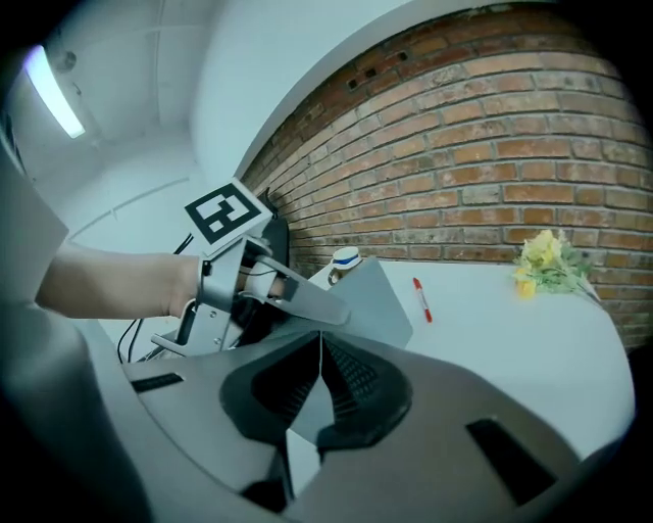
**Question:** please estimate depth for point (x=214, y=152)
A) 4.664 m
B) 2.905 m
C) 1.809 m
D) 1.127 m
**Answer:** D

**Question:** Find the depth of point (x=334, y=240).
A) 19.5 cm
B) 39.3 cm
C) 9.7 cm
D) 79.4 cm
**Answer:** D

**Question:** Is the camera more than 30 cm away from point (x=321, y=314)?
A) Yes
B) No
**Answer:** B

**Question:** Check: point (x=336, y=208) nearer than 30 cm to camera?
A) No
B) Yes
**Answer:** A

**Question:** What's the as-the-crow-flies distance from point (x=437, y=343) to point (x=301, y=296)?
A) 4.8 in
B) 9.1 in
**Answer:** B

